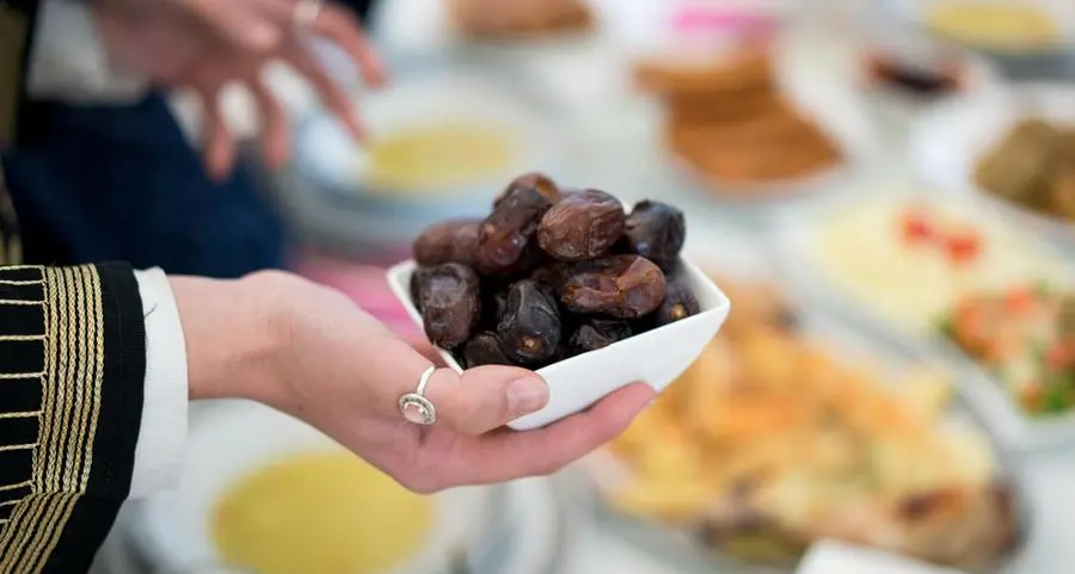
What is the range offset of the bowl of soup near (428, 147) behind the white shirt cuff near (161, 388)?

around 49.8 cm

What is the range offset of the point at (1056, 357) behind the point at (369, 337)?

around 22.2 cm

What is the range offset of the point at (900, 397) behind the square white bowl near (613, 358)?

around 21.1 cm

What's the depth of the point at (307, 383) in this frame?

around 65.6 cm

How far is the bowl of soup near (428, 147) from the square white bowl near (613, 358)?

around 54.0 cm

